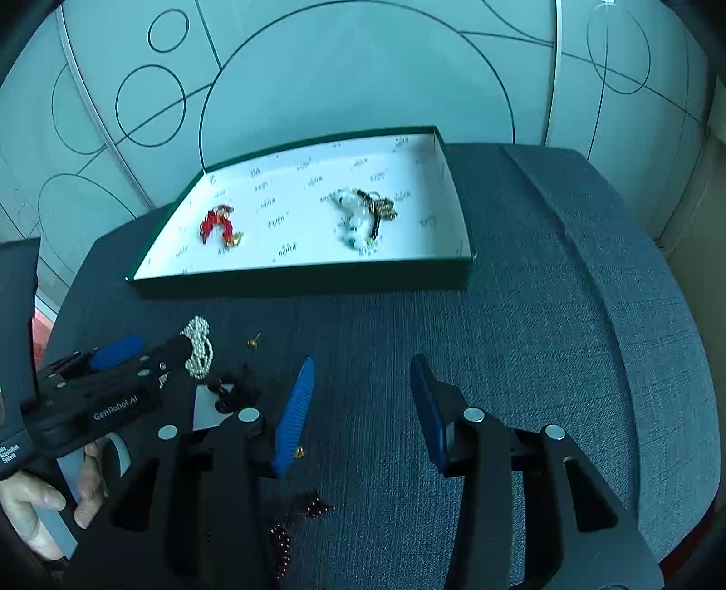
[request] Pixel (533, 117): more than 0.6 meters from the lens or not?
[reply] no
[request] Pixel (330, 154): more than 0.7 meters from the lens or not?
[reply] no
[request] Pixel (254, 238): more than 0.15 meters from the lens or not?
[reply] yes
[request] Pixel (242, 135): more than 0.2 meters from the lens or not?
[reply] yes
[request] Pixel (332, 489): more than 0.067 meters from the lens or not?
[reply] yes
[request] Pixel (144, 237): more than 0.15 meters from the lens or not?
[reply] yes
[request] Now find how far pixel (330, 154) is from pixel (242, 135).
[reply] 0.149 meters
